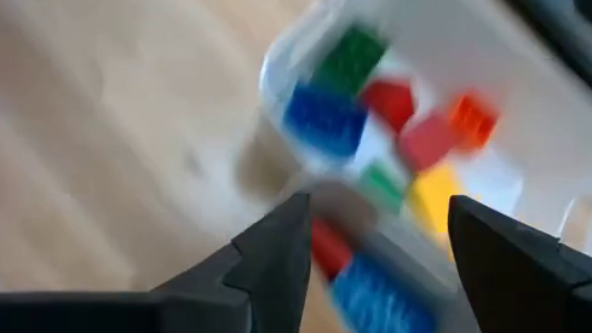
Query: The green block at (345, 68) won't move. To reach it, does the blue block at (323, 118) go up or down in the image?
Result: Up.
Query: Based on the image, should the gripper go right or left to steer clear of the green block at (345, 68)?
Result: Right.
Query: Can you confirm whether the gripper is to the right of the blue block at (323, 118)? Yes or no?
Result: Yes.
